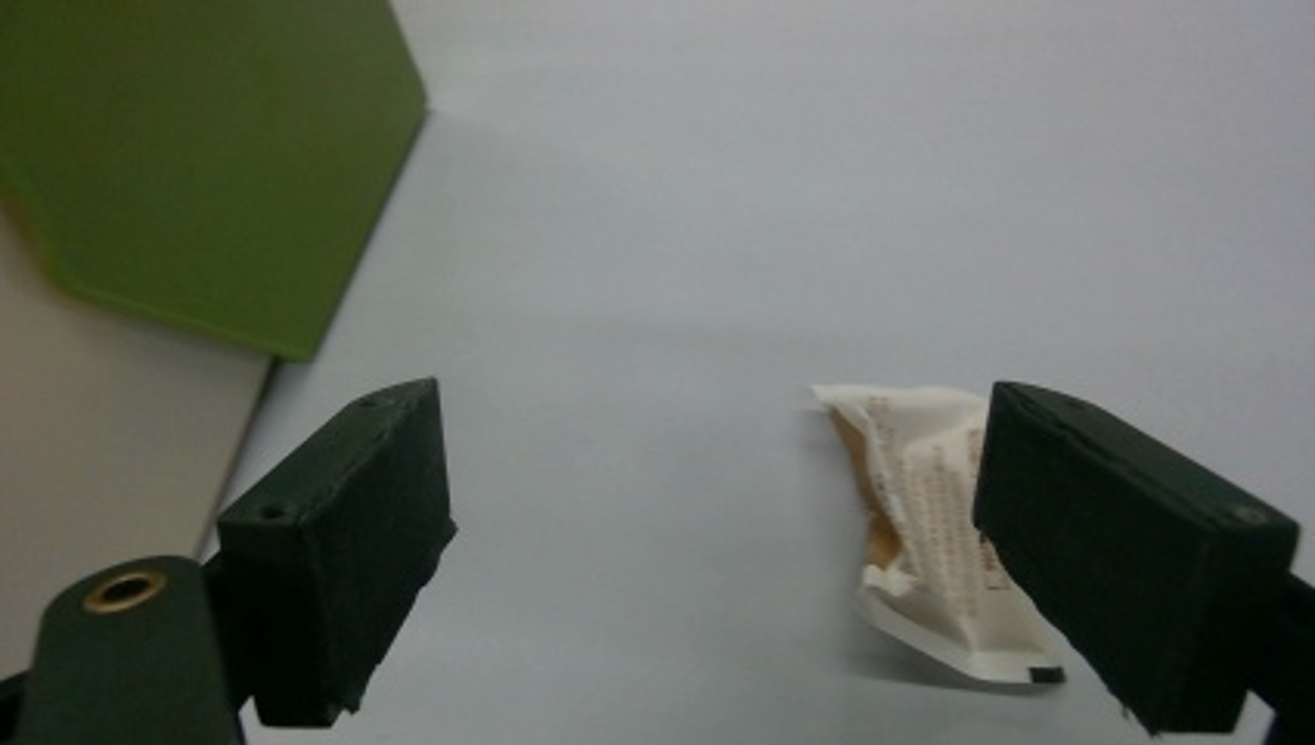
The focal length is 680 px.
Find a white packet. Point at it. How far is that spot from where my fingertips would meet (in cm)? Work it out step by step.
Where the fingertips would meet: pixel (708, 424), depth ~ 11.2 cm
White packet: pixel (944, 597), depth ~ 13.4 cm
Ahead = object depth - fingertip depth = 13.4 - 11.2 = 2.2 cm
Right of the fingertips ~ 4.9 cm
Down from the fingertips ~ 3.6 cm
Total distance = sqrt(ahead**2 + right**2 + down**2) = sqrt(2.2**2 + 4.9**2 + 3.6**2) = 6.5 cm
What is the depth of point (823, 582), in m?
0.14
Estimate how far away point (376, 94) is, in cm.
21.4
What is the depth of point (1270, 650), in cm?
6.4
